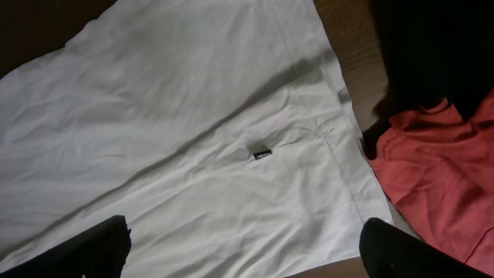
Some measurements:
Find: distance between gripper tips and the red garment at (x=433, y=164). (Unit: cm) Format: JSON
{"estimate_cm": 20.3}
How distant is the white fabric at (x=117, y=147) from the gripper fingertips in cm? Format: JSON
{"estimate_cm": 20.2}
